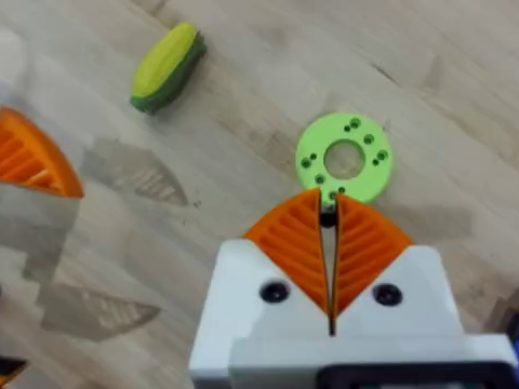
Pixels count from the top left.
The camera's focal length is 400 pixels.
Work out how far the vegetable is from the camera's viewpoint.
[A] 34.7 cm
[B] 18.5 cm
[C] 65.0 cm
[A]
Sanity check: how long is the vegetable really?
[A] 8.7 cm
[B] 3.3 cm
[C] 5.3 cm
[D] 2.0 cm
[A]
